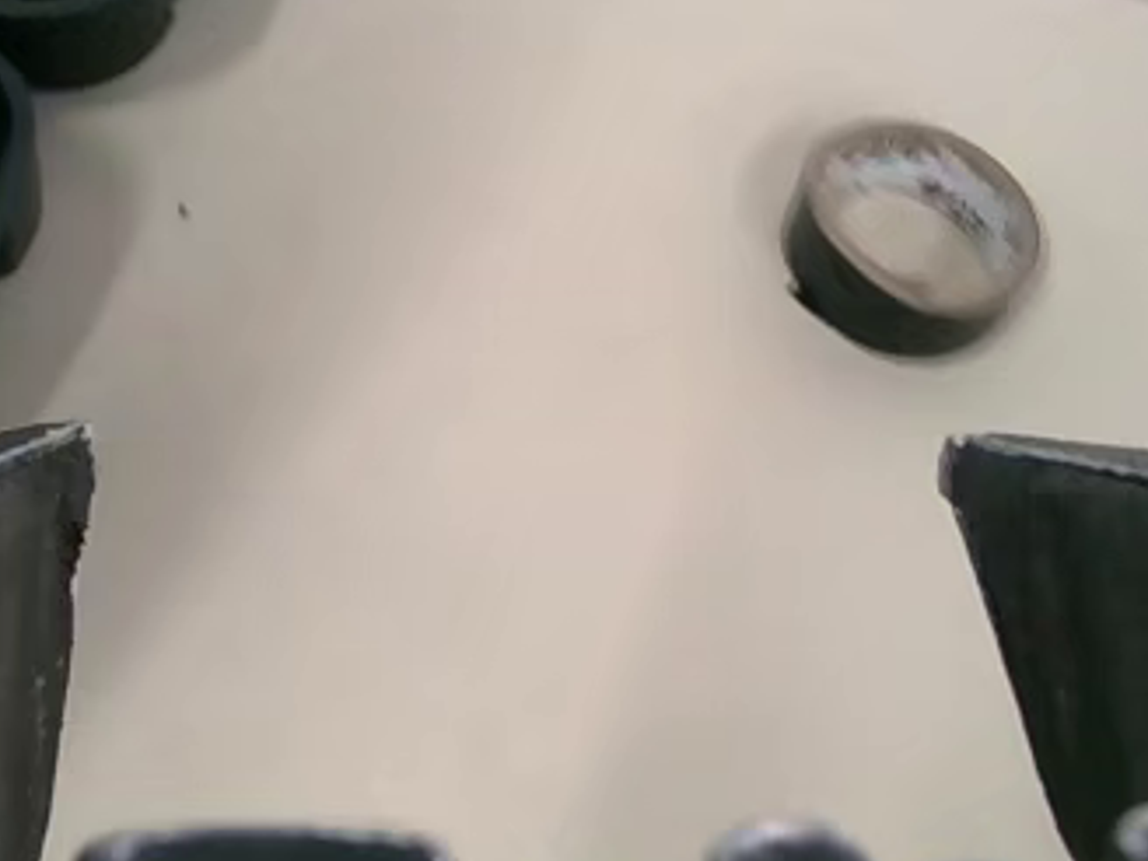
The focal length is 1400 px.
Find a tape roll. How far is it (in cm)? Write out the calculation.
Pixel: (911, 236)
Opposite edges: (799, 185), (1021, 296)
Span in pixels = √((1021 − 799)² + (296 − 185)²) = 248 px
Actual span ≈ 5.0 cm
Depth = focal length × actual span ÷ span in pixels = 1400 × 5.0 ÷ 248 = 28.2 cm
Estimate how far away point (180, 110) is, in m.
0.31
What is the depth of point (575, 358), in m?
0.28
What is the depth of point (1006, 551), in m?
0.09
